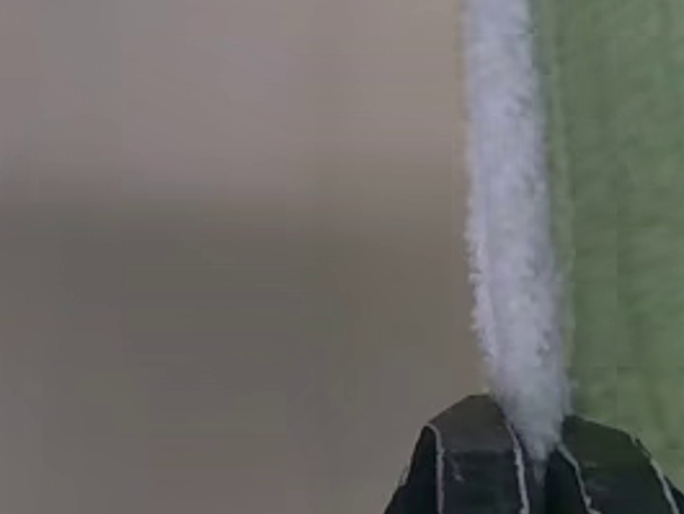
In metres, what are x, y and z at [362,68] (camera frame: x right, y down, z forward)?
(0.003, -0.028, 0.153)

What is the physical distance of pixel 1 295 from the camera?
0.483 feet

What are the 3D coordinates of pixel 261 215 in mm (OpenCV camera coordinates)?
(-11, -6, 149)

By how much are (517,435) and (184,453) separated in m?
0.071

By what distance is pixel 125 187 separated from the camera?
0.152 metres

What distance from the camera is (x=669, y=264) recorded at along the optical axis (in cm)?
11.0

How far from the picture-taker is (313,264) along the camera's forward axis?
0.476ft

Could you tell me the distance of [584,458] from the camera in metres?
0.076

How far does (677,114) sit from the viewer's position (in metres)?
0.118

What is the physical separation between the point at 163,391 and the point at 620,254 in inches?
2.59

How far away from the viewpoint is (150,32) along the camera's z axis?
0.160 metres

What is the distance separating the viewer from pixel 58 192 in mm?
152

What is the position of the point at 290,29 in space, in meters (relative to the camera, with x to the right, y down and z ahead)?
(-0.007, -0.034, 0.158)

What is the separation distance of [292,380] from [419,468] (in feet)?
0.221

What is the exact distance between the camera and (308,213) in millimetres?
148
